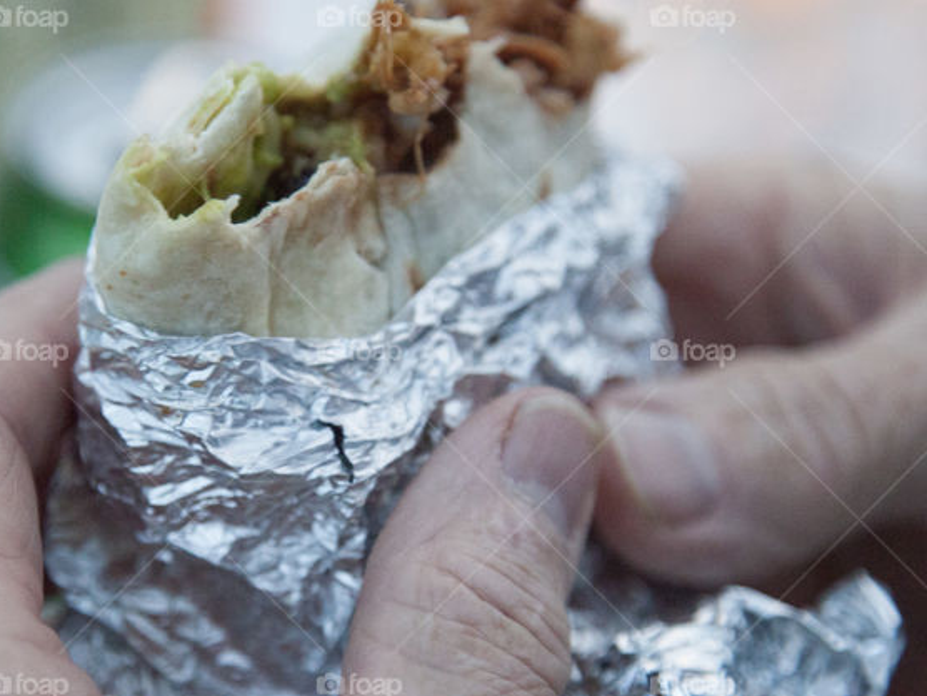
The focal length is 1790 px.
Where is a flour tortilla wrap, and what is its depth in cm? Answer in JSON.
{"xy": [357, 164], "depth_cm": 21.1}
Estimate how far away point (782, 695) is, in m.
0.226
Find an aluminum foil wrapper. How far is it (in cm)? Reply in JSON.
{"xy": [319, 469], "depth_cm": 20.1}
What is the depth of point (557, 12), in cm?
22.9
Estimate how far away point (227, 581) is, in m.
0.213
